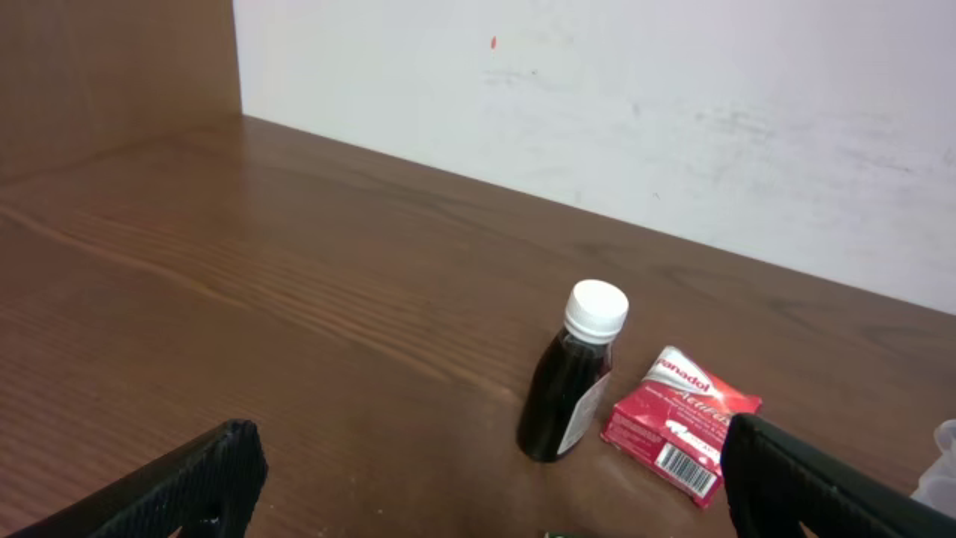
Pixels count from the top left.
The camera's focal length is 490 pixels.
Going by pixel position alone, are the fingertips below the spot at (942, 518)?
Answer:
no
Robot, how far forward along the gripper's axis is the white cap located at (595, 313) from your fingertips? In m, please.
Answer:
about 0.135 meters
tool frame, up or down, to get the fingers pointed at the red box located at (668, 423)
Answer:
down
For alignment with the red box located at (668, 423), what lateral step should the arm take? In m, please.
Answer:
right: 0.112 meters
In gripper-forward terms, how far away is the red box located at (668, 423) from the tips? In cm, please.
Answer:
about 14.7 centimeters
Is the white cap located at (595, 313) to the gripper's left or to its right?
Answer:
right
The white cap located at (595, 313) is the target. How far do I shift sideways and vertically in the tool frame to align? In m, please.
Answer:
right: 0.057 meters; down: 0.052 meters
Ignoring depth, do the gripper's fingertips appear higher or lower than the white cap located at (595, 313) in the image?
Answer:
lower
